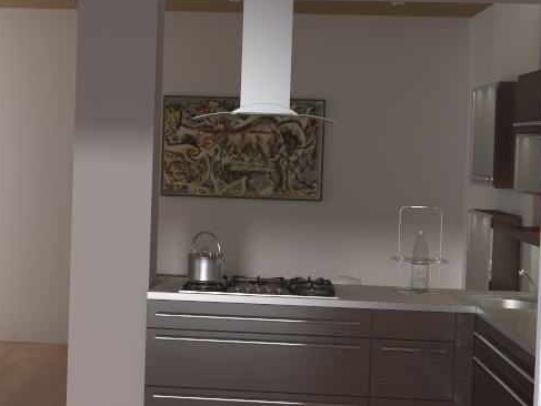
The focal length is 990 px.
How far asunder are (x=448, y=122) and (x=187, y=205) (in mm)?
2144

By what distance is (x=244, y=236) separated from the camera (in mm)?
7864

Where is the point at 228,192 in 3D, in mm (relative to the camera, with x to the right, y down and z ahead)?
(-337, -84, 7824)

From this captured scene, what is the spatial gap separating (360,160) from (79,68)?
11.3 feet

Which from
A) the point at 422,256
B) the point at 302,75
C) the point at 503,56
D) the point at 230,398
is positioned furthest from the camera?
the point at 302,75

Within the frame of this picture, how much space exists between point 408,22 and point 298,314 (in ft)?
11.9

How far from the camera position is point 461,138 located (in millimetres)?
7846

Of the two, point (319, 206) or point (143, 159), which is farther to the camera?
point (319, 206)

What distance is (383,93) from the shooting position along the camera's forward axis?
25.6 ft

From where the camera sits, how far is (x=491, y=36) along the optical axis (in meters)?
7.13

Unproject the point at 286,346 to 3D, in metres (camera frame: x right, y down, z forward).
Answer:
(0.07, 0.70, 4.87)

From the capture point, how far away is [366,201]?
7.86 meters

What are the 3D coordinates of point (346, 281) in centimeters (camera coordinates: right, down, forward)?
(46, 49, 622)

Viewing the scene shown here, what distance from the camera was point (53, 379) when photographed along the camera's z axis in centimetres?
668

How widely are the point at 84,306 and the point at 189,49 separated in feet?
11.0

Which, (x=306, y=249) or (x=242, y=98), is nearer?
(x=242, y=98)

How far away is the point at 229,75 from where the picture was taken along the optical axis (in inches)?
307

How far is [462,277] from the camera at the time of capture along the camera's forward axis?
786 cm

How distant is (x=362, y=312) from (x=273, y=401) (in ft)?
2.01

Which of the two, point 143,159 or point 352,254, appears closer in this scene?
point 143,159

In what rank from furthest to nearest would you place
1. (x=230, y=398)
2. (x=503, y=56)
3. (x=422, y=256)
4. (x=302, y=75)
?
(x=302, y=75)
(x=503, y=56)
(x=422, y=256)
(x=230, y=398)

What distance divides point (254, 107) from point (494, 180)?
1539mm

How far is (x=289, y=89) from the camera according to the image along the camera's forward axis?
4.95 metres
